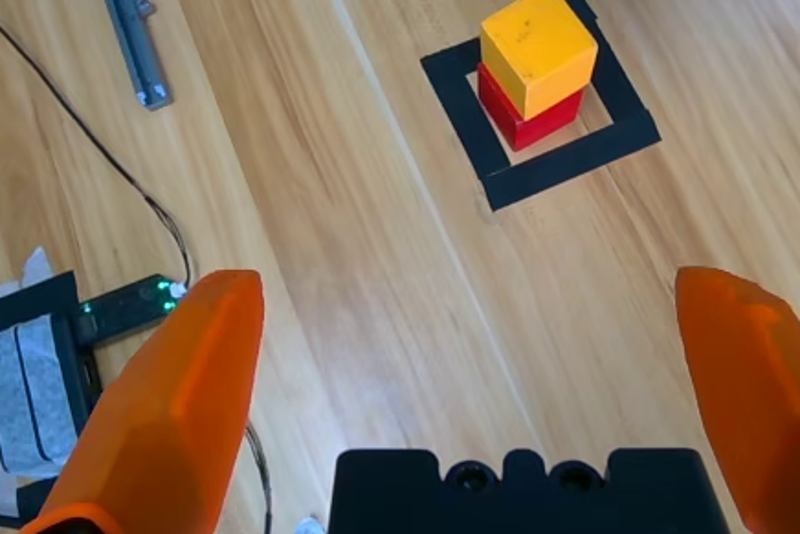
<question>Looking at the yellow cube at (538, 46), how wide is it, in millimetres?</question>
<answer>46 mm.</answer>
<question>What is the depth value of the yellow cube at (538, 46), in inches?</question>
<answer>13.0 in.</answer>
